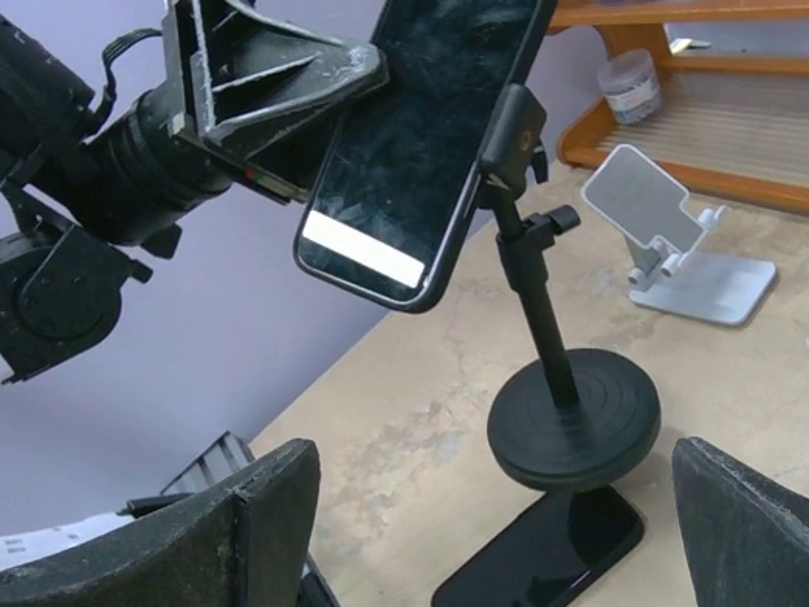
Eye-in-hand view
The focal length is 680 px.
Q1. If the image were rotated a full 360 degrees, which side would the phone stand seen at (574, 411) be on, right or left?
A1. right

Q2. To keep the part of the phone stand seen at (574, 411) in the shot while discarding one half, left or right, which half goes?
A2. left

